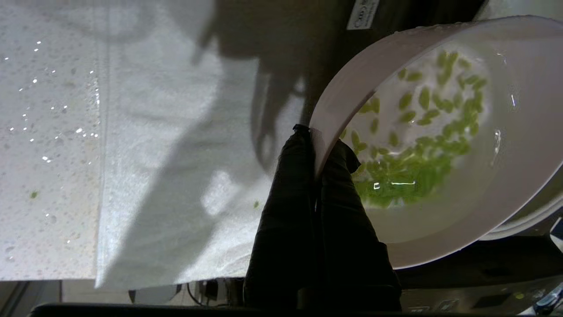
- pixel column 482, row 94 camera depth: 14.4 cm
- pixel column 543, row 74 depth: 12.2 cm
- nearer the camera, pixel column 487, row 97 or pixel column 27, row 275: pixel column 487, row 97
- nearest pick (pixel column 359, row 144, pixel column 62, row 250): pixel column 359, row 144
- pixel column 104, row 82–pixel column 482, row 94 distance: 29.7 cm
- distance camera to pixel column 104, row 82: 26.5 cm
